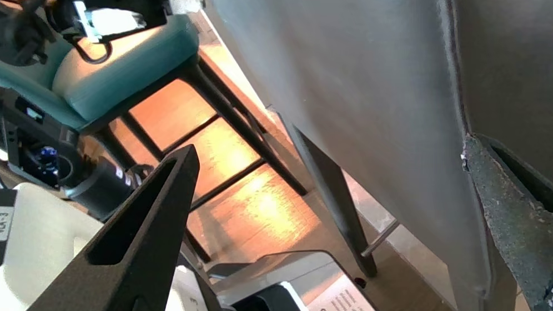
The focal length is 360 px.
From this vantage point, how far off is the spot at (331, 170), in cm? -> It's roughly 59.4 centimetres from the lens.
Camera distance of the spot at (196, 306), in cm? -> 42.9 centimetres, roughly.
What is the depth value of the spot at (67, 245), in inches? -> Roughly 12.7 inches from the viewpoint.
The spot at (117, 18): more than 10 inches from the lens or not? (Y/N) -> Y.
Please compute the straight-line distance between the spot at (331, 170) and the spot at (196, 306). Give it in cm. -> approx 29.4 centimetres
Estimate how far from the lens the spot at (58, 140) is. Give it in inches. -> That's 22.3 inches.
